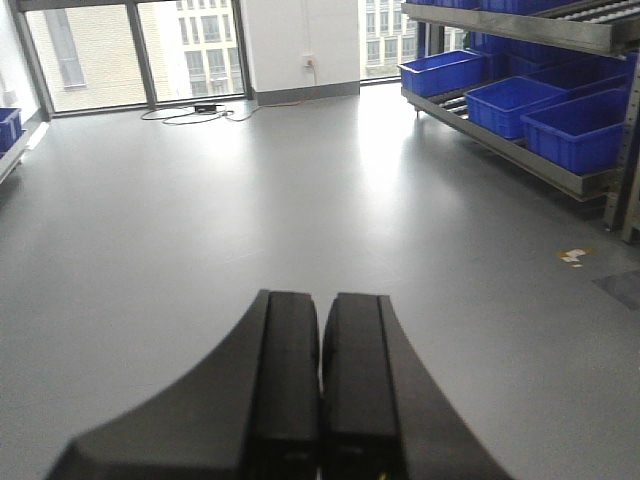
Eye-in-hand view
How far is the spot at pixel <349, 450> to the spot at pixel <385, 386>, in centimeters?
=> They're about 1.6 cm apart.
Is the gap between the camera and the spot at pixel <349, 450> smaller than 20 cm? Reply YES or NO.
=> YES
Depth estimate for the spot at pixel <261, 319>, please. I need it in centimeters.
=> 11.4 cm, roughly.
